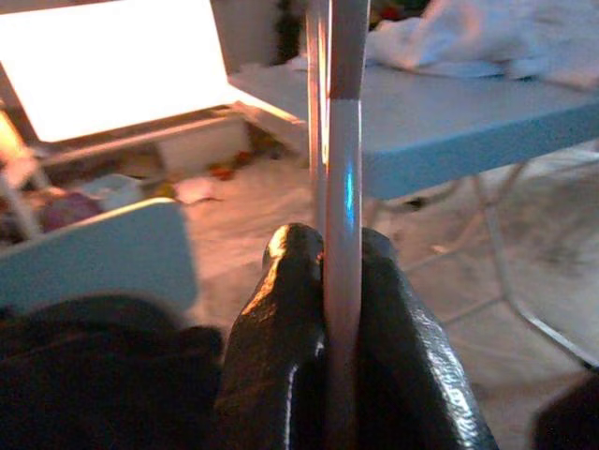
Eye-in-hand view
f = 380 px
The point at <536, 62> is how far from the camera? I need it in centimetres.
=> Depth: 42.9 centimetres.
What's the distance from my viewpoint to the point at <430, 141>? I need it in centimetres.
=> 31.8 centimetres, roughly.
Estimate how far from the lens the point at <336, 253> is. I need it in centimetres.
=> About 6.4 centimetres from the camera.
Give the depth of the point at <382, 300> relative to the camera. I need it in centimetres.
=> Maybe 6.3 centimetres.
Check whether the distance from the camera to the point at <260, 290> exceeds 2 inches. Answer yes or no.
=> yes
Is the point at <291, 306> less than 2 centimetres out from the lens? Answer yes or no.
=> no
